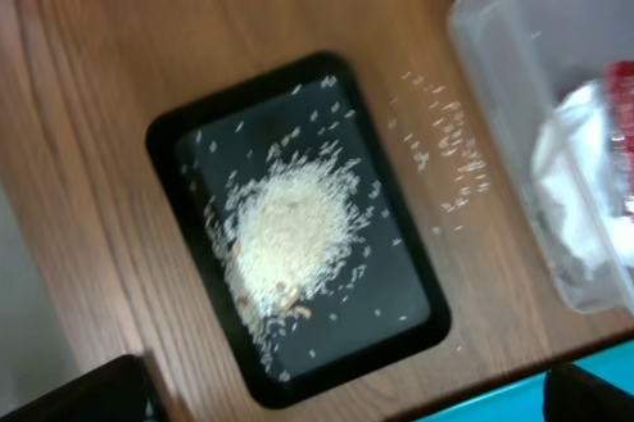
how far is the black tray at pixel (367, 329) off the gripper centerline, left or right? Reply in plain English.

Roughly 18 millimetres to the right.

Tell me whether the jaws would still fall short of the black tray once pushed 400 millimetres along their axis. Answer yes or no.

no

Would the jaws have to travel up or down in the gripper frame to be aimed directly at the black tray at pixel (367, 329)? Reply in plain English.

Go down.

